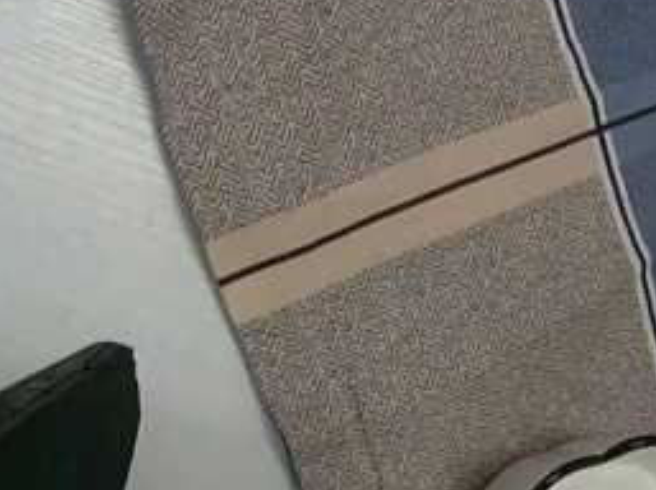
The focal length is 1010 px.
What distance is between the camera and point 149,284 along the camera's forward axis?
31.7 cm

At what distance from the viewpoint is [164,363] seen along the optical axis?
0.320 m

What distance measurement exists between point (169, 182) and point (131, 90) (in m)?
0.030

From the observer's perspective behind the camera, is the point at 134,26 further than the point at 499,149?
No

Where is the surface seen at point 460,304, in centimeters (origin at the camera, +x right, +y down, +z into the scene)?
(4.6, 2.1, 34.6)

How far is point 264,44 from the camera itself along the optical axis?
322 millimetres

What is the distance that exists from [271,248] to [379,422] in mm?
69

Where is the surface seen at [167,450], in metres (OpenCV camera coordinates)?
(-0.049, 0.064, 0.321)

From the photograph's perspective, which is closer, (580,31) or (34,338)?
(34,338)

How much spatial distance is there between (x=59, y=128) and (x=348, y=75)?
0.091 m

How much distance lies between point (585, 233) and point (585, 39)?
7.1 centimetres

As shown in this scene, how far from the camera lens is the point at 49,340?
30.9cm

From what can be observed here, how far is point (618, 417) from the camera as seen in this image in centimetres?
37.0

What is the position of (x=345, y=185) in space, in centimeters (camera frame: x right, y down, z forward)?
(0.7, -2.0, 33.2)

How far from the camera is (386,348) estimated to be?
1.109ft

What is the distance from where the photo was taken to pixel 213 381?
324 millimetres

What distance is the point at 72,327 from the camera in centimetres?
31.1

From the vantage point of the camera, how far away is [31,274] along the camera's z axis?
30.7cm

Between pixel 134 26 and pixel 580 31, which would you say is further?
pixel 580 31

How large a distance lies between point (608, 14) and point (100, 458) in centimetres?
28.3

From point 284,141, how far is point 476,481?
0.137 m
